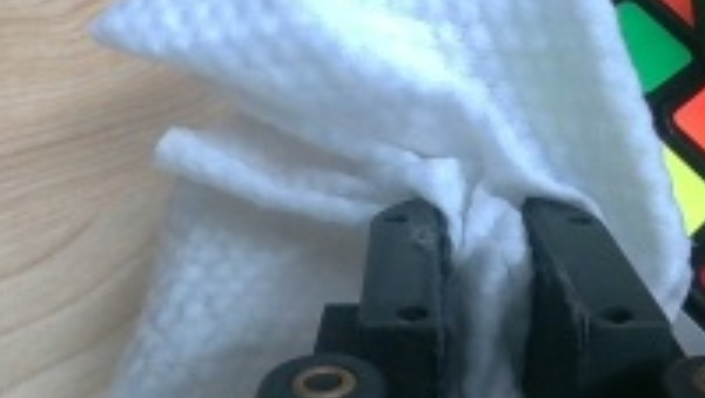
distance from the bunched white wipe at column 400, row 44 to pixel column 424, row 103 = 0.8 centimeters
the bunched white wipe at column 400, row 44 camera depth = 9.0 centimeters
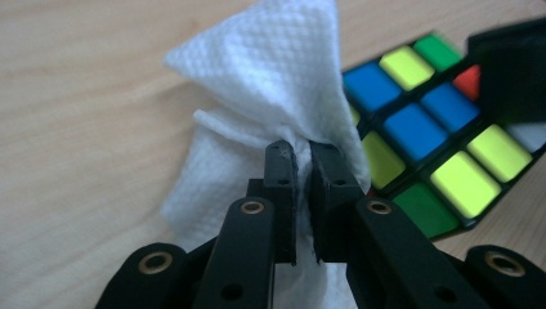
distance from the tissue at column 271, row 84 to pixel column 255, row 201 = 4.1 centimeters
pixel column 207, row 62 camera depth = 9.3 centimeters
